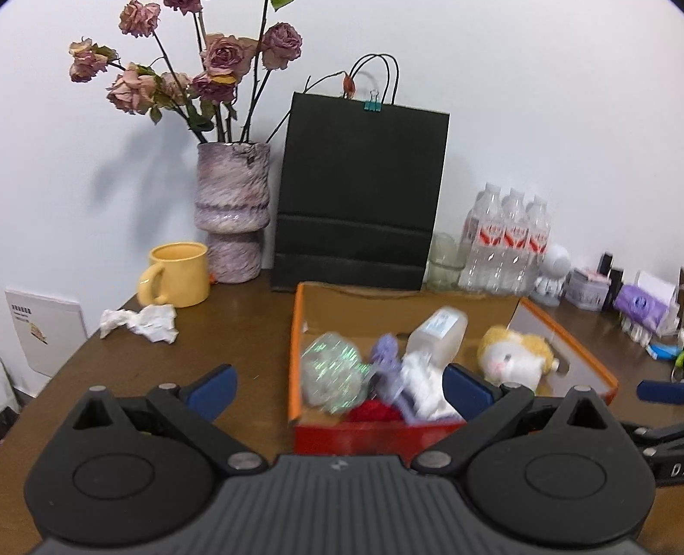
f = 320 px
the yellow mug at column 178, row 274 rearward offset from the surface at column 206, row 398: 0.31 m
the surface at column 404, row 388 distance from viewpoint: 0.26 m
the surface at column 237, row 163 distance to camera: 0.46 m
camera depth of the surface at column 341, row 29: 0.48 m
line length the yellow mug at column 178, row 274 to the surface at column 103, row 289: 0.43 m
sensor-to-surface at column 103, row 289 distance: 0.64 m
